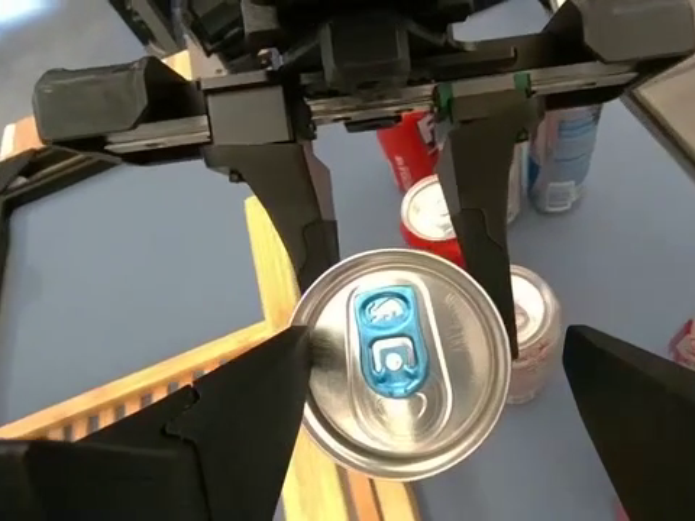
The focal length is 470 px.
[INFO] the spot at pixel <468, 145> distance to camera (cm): 14
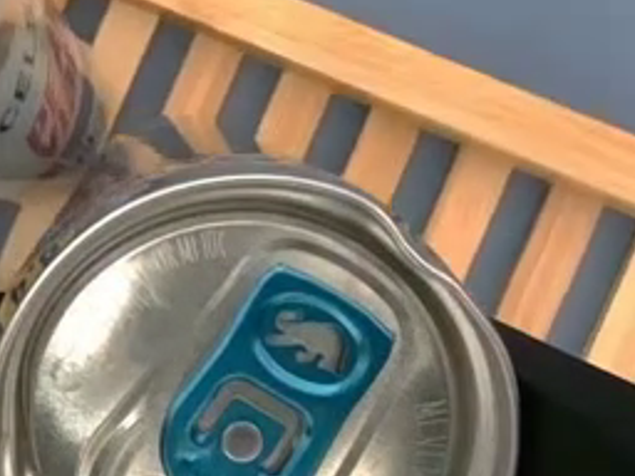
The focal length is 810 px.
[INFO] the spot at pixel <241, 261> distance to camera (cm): 9
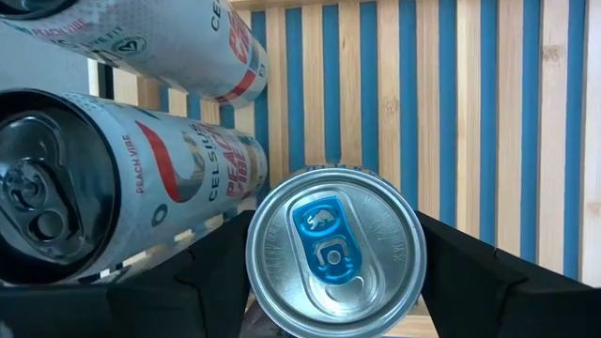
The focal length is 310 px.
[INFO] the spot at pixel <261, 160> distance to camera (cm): 21
